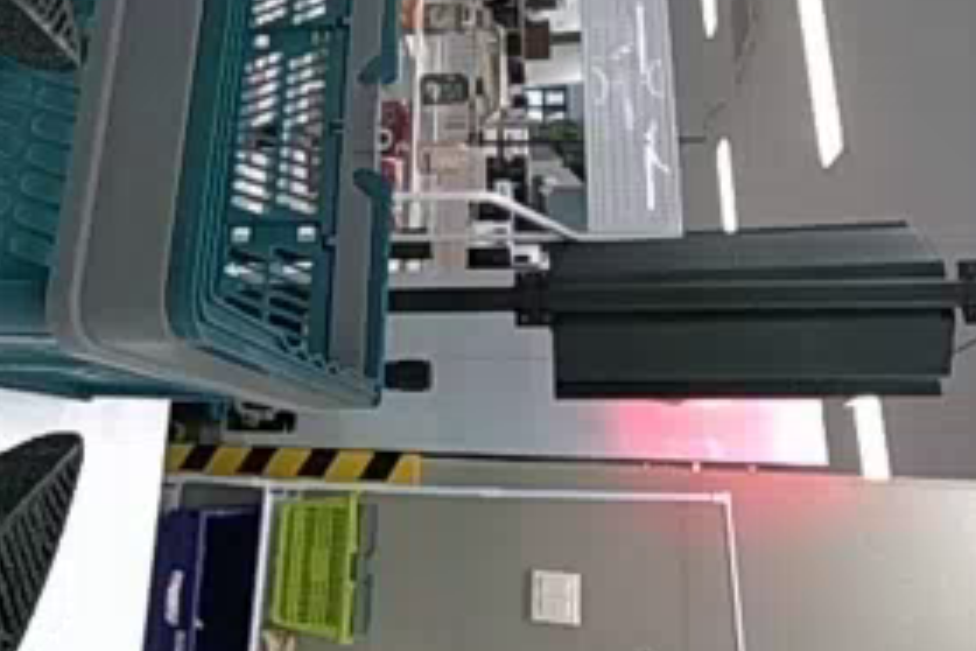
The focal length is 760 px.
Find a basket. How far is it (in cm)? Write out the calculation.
Pixel: (313, 593)
Opposite edges: (273, 564), (353, 569)
Apparent size = sqrt((353 - 273)**2 + (569 - 564)**2) = 80 px
True size ~ 20.0 cm
Depth = focal length * true size / apparent size = 760 * 20.0 / 80 = 190.0 cm
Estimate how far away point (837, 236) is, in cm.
148.9
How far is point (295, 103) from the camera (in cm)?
62.3
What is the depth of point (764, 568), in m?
1.92
